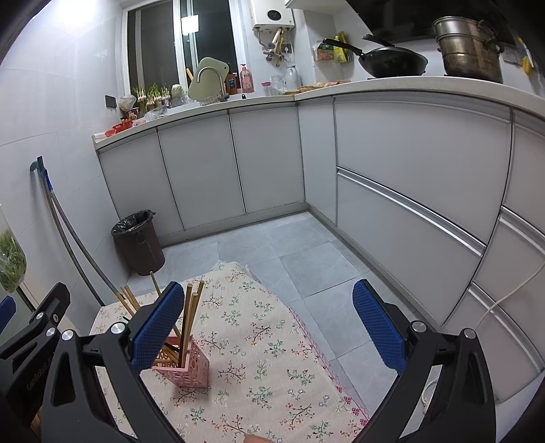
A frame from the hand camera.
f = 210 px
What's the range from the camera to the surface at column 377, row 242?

About 761 mm

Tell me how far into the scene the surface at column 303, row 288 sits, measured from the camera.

About 857 mm

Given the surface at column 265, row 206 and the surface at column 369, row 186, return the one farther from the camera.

The surface at column 265, row 206

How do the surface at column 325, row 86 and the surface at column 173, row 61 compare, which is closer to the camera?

The surface at column 325, row 86

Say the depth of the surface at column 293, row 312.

About 461 mm

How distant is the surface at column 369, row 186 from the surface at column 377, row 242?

About 224 mm

